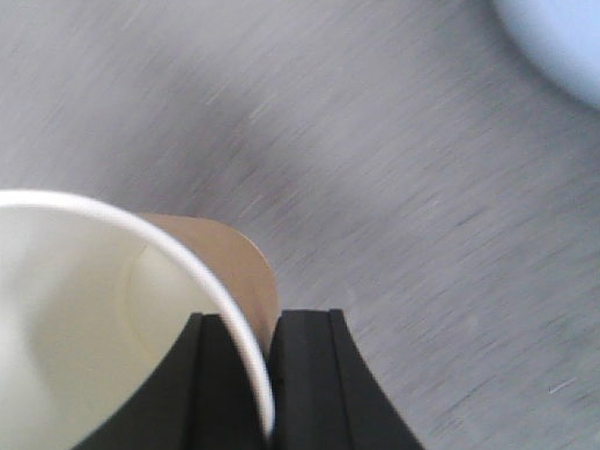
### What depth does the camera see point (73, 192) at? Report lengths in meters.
0.376 meters

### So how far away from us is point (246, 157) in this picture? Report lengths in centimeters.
34.8 centimeters

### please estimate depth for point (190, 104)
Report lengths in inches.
14.3 inches

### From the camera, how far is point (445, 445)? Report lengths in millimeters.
295 millimeters

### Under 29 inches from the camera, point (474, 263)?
yes

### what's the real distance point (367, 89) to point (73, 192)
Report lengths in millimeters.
204 millimeters

